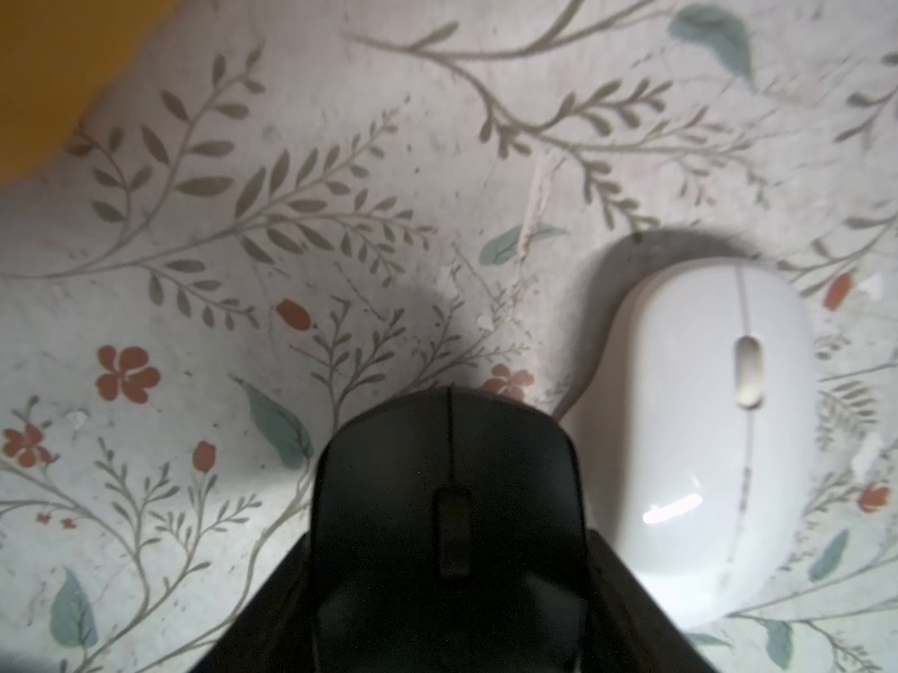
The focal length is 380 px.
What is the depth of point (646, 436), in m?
0.090
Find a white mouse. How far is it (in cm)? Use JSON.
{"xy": [690, 424], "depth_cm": 8.9}
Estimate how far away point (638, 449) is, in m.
0.091
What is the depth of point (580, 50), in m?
0.087
